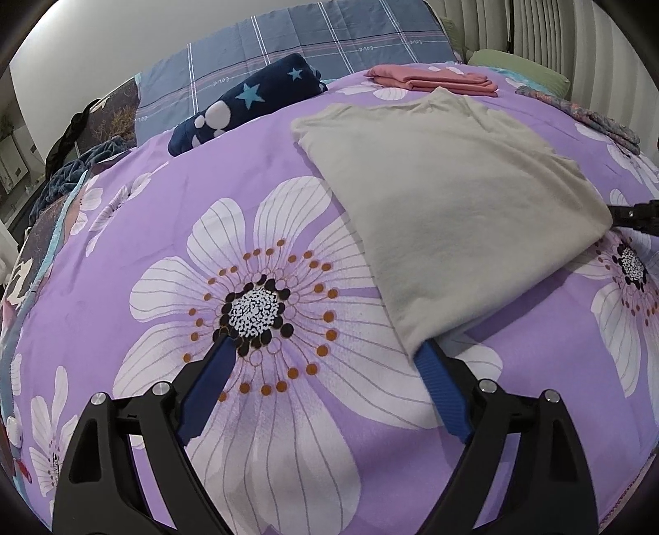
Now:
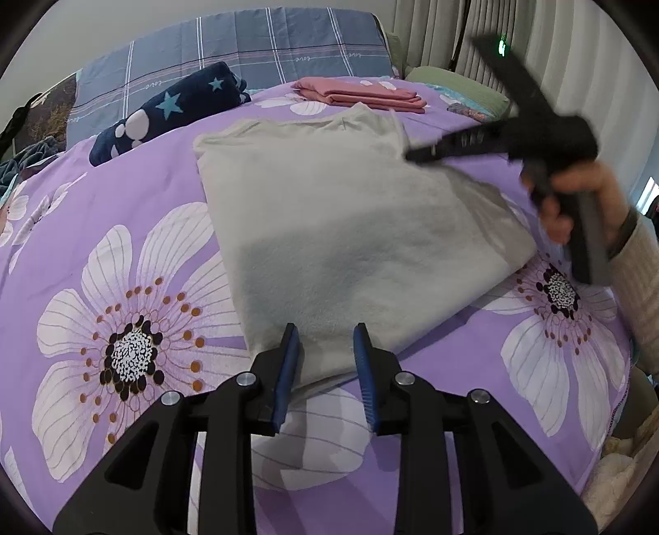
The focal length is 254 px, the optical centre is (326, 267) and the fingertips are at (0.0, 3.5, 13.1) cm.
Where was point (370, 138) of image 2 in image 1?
[459, 118]
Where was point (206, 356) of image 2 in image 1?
[340, 306]
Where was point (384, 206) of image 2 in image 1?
[483, 175]
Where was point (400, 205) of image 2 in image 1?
[497, 175]
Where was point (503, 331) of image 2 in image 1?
[591, 292]
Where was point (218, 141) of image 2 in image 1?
[316, 123]
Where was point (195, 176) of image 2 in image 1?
[298, 155]
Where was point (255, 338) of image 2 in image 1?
[386, 289]
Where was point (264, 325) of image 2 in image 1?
[393, 277]
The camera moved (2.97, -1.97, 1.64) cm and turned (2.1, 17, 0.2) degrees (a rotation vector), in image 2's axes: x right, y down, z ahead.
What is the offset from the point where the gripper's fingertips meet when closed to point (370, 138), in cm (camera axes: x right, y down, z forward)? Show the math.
In image 1: (459, 118)
Lens distortion: too large to triangulate
Estimated depth ≈ 24.8 cm
Right of the camera ≈ 4.8 cm
Down from the camera ≈ -14.1 cm
Offset = (right, down, depth) - fingertips = (4.8, -14.1, 24.8) - (0.0, 3.5, 13.1) = (4.8, -17.6, 11.7) cm
Is that point where the fingertips would close? no
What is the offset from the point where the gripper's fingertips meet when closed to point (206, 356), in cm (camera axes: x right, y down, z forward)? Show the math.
In image 1: (340, 306)
Lens distortion: too large to triangulate
Estimated depth ≈ 11.4 cm
Right of the camera ≈ -6.2 cm
Down from the camera ≈ 4.6 cm
Offset = (right, down, depth) - fingertips = (-6.2, 4.6, 11.4) - (0.0, 3.5, 13.1) = (-6.2, 1.1, -1.7) cm
Is that point where the fingertips would close? no
